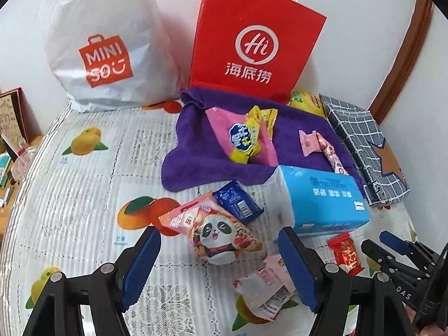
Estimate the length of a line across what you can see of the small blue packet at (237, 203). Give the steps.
Real span ≈ 5.8 cm
Edges: (222, 187), (253, 219)
Apparent span = sqrt((253 - 222)^2 + (219 - 187)^2) = 45 px
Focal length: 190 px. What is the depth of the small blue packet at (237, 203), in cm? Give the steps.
Distance = focal length * real span / apparent span = 190 * 5.8 / 45 = 24.5 cm
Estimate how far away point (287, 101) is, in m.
0.42
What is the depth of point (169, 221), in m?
0.20
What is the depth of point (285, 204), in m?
0.22
